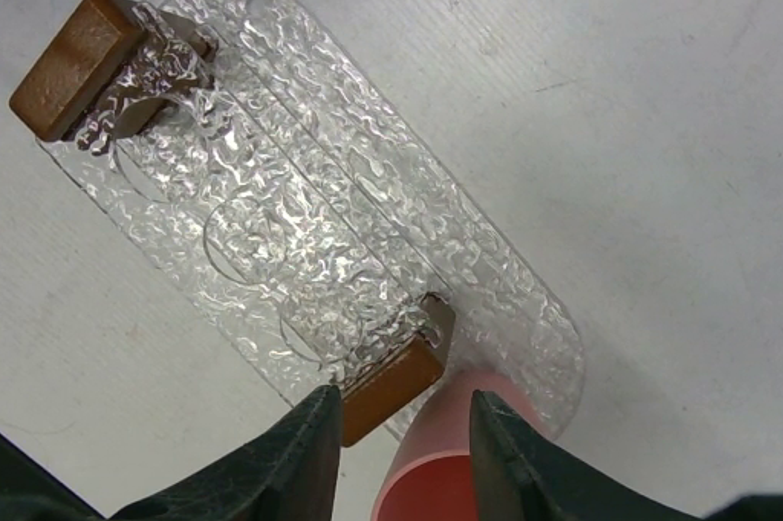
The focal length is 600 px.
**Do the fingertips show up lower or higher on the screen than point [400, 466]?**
In the shot, the fingertips appear higher than point [400, 466].

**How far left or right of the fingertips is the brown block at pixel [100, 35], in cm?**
My estimate is 11.0 centimeters left.

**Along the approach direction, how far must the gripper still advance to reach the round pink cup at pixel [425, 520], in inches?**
Approximately 1.0 inches.

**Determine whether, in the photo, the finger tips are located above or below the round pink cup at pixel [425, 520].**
In the photo, the finger tips are above the round pink cup at pixel [425, 520].

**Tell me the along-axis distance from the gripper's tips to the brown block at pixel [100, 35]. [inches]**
Close to 5.3 inches.

